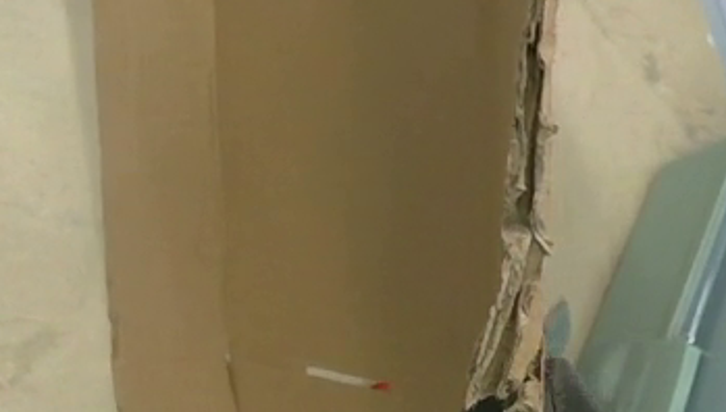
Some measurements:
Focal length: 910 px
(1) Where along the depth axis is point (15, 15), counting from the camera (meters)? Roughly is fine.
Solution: 0.50 meters, roughly.
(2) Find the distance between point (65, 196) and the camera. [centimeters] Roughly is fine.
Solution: Roughly 50 centimeters from the viewpoint.
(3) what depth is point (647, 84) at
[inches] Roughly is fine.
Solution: Estimated at 25 inches.
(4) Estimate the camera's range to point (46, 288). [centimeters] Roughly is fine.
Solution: The camera is 49 centimeters from point (46, 288).
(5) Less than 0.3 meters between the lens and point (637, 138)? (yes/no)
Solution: no
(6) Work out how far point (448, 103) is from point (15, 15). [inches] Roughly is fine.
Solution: Estimated: 10 inches.
